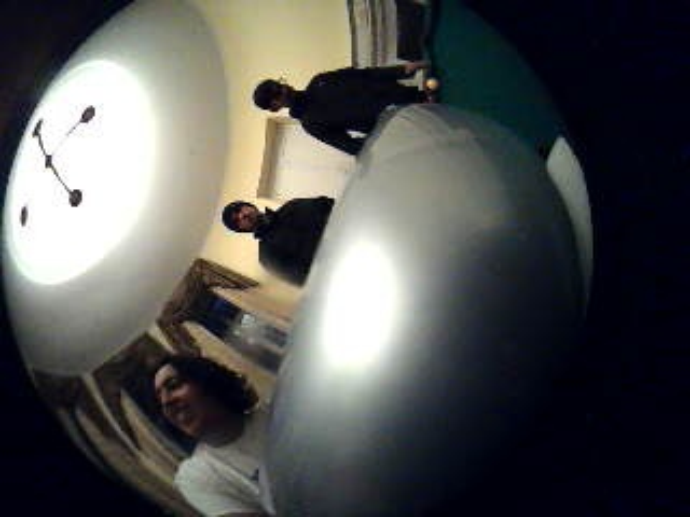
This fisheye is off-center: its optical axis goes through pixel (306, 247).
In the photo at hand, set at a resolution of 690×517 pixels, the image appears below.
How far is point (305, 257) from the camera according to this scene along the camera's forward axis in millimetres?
735

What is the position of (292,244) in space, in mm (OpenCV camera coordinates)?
(-64, -13, 780)

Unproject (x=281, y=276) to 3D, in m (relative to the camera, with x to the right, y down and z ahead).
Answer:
(-0.124, 0.150, 0.834)

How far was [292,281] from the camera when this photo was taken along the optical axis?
804mm

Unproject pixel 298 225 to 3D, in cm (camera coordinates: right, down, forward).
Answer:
(-3.5, -10.8, 80.6)

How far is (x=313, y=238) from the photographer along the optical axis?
0.743 meters

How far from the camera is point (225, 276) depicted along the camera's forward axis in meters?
2.557

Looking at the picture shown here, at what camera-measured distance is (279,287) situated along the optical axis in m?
2.461

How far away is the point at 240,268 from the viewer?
8.934ft

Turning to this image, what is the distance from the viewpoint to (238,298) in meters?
2.312

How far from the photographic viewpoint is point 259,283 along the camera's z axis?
8.479 ft

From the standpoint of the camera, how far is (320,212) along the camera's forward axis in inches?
31.49

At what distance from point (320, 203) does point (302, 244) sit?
0.795 ft
